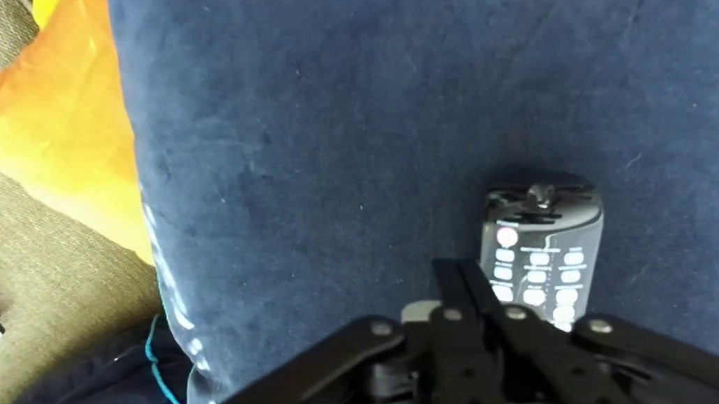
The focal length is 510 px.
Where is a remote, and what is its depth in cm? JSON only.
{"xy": [541, 233], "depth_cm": 21.5}
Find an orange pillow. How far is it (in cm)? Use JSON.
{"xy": [38, 121], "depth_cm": 34.7}
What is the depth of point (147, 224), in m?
0.295
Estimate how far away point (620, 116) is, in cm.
24.5
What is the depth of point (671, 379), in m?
0.105
